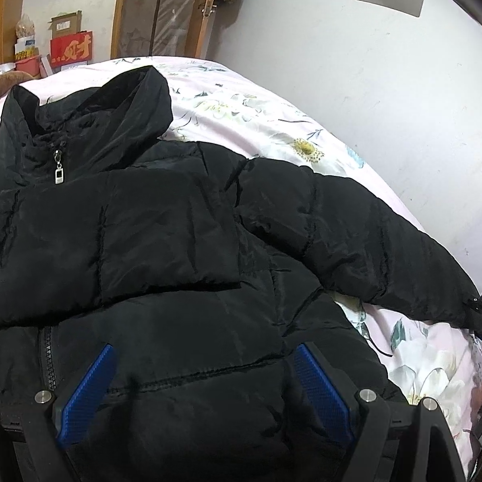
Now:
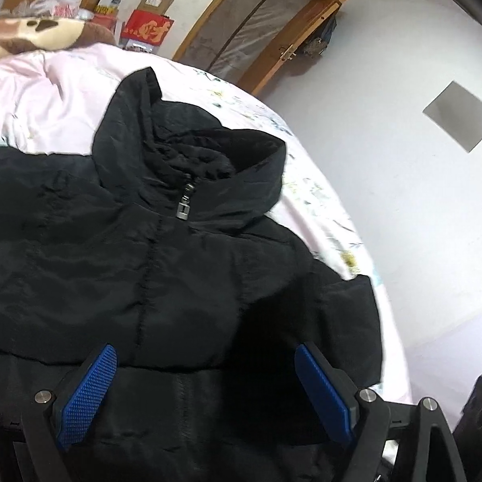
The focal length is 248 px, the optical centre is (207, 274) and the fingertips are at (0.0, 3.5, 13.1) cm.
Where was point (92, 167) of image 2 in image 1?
out of view
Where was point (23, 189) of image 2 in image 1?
out of view
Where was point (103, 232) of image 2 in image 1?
out of view
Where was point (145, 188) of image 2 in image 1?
[20, 175]
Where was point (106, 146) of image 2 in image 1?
out of view
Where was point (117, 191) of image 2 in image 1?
[2, 190]
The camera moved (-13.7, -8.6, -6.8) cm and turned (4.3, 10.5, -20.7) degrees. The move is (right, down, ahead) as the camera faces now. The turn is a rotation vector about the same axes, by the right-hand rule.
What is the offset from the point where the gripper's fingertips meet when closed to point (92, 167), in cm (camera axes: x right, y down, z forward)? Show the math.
Same point in image 1: out of view, so can't triangulate
Depth ≈ 24.1 cm
Right of the camera ≈ -13.0 cm
Down from the camera ≈ -12.1 cm
Offset = (right, down, depth) - fingertips = (-13.0, -12.1, 24.1) - (0.0, 3.5, 13.1) = (-13.0, -15.6, 11.0) cm
Would closing now pinch that exact spot? no
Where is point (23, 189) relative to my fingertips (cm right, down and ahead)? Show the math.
Same point in image 1: out of view, so can't triangulate
Depth ≈ 14.9 cm
Right of the camera ≈ -14.7 cm
Down from the camera ≈ -6.8 cm
Offset = (right, down, depth) - fingertips = (-14.7, -6.8, 14.9) - (0.0, 3.5, 13.1) = (-14.7, -10.3, 1.8) cm
Would closing now pinch that exact spot? no
